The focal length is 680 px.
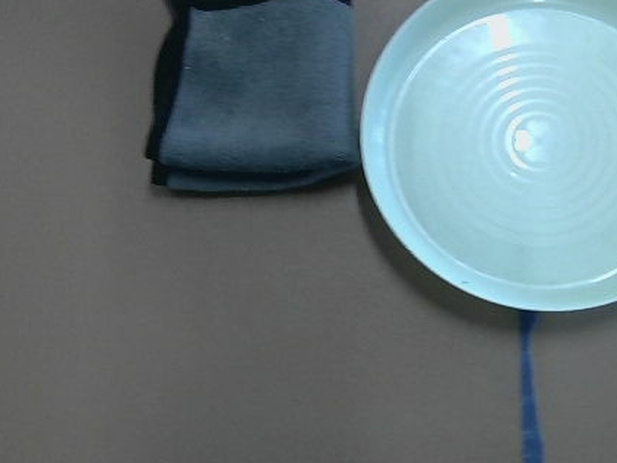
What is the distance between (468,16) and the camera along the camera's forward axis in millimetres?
374

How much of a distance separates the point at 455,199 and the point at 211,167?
0.129 m

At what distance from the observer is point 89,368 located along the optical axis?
0.358 metres

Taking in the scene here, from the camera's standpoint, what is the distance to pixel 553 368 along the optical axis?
1.083 ft

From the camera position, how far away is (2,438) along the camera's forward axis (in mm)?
354

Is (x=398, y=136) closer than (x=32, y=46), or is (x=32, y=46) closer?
(x=398, y=136)

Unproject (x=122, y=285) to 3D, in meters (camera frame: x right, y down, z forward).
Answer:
(-0.099, 0.029, 0.367)

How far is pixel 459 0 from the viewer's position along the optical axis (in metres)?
0.371

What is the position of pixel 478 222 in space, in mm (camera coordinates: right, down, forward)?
(89, -5, 348)

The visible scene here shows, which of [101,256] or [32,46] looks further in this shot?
[32,46]

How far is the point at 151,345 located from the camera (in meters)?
0.357

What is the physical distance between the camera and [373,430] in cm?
33.3

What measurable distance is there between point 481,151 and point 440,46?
64mm

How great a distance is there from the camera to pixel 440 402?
33.3 cm

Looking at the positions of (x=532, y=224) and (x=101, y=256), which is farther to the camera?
(x=101, y=256)

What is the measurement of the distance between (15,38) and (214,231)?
0.170 meters

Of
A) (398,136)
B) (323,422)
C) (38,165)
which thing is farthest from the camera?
(38,165)

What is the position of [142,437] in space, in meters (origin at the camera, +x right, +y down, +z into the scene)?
(-0.085, 0.105, 0.346)

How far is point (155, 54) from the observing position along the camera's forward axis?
1.306ft

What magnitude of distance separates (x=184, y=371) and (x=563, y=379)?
19.3cm

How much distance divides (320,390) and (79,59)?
23.5 cm

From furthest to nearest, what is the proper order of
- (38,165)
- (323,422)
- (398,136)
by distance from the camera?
(38,165)
(398,136)
(323,422)

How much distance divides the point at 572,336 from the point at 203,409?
191 millimetres
